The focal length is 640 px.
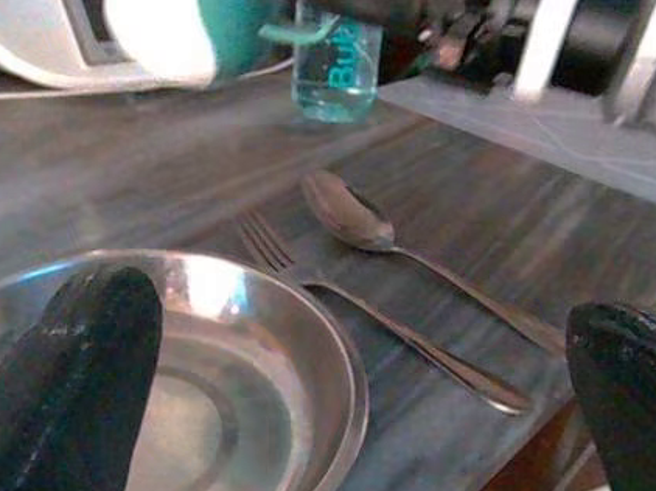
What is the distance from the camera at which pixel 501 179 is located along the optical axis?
1.515ft

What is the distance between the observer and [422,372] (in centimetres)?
27.2

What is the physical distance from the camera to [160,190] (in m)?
0.39

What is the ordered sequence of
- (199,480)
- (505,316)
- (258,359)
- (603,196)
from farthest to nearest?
(603,196) > (505,316) > (258,359) > (199,480)

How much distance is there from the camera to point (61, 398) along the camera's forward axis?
0.209 ft

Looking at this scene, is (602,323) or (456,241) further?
(456,241)

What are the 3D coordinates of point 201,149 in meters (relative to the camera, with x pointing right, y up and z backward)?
(-0.090, 0.067, -0.450)

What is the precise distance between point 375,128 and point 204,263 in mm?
293

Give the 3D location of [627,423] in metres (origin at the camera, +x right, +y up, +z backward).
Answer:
(0.039, -0.023, -0.082)

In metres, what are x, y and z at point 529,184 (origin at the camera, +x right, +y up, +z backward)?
(0.146, 0.044, -0.461)

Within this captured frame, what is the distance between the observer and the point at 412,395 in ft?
0.85

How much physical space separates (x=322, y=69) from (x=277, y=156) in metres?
0.09

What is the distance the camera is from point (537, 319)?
1.027 feet

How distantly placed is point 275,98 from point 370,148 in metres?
0.12

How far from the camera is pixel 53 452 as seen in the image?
0.06m

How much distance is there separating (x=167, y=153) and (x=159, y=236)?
4.46 inches

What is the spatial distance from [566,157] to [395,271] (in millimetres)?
250

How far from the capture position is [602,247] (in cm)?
38.7

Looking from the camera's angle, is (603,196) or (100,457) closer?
(100,457)

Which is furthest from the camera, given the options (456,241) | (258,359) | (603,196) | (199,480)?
(603,196)

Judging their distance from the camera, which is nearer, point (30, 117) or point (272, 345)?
point (272, 345)

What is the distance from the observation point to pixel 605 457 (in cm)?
8.7

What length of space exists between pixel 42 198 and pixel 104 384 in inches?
13.05
